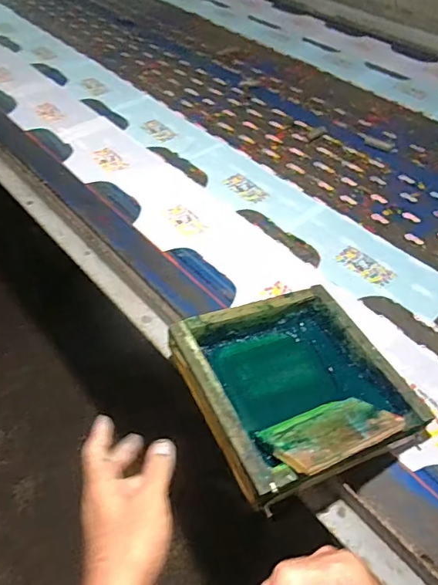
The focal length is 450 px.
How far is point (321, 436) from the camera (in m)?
0.510
